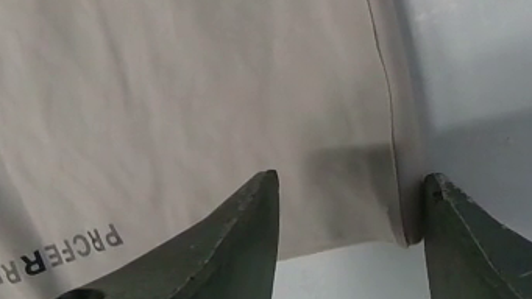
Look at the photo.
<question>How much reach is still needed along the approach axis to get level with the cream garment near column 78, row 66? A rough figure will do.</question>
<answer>5 cm</answer>
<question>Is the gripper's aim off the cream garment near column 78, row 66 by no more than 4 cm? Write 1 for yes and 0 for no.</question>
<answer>0</answer>
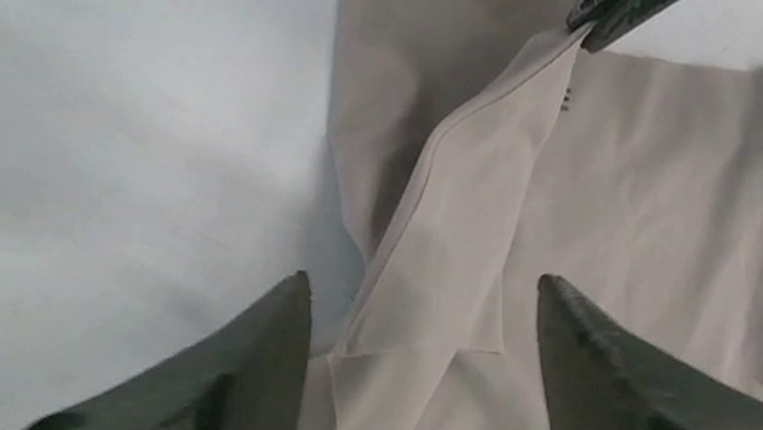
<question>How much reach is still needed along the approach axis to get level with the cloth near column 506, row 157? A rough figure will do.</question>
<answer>5 cm</answer>
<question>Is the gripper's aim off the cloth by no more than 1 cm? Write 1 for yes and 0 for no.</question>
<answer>0</answer>
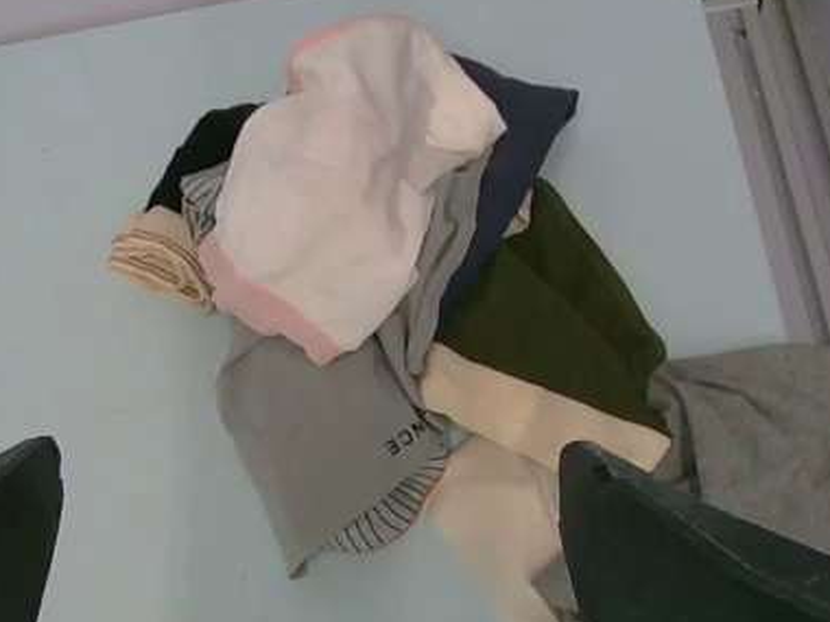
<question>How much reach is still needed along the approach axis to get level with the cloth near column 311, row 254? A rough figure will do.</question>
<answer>22 cm</answer>
